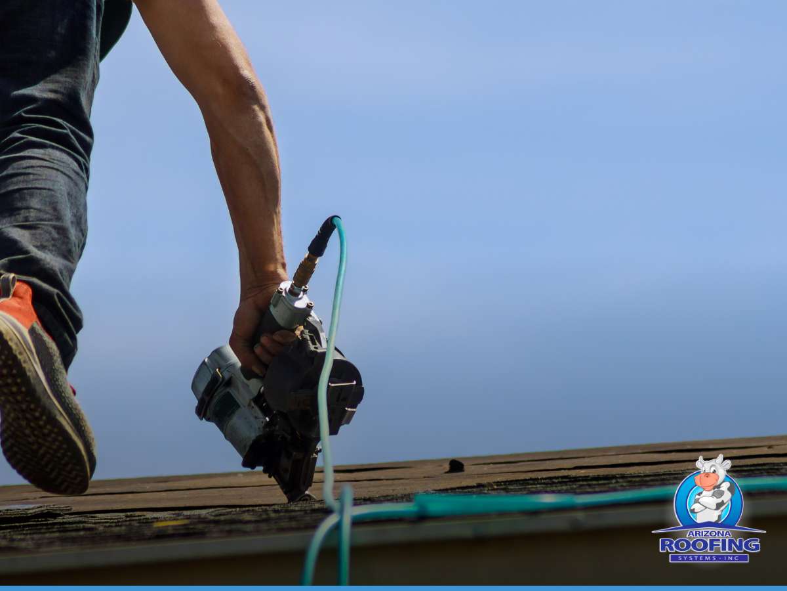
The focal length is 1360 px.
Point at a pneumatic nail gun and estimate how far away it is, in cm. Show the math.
Position in the image: (283, 389)
Opposite edges: (264, 471), (328, 218)
Span in the image = sqrt((328 - 264)^2 + (471 - 218)^2) = 261 px
Actual span: about 38.6 cm
Depth = focal length * actual span / span in the image = 1360 * 38.6 / 261 = 201.1 cm
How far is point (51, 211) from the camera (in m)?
1.695
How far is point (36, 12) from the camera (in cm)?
176.6
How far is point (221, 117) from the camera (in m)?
2.043
